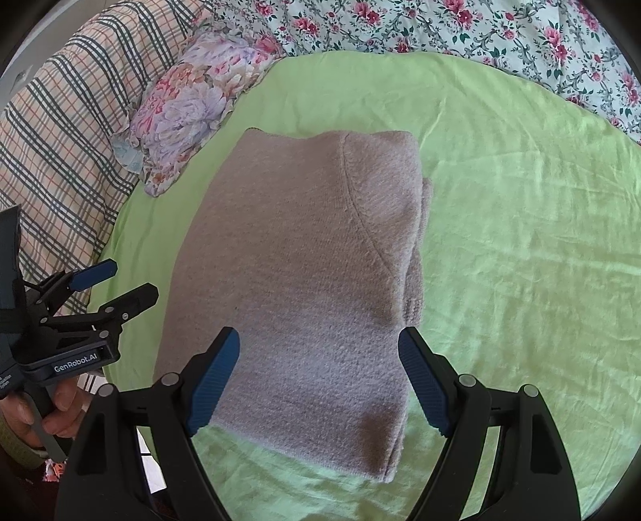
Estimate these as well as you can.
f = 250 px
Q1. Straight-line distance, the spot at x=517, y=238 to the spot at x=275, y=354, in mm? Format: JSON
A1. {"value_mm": 222}

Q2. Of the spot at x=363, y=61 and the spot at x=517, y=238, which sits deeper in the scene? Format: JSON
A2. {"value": "spot at x=363, y=61"}

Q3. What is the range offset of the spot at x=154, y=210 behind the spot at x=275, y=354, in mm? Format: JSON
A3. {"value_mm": 222}

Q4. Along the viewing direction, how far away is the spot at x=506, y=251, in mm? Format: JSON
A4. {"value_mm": 168}

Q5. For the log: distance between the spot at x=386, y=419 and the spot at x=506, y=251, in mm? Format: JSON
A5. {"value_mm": 166}

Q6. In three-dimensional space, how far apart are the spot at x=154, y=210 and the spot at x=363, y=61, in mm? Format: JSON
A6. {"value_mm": 441}

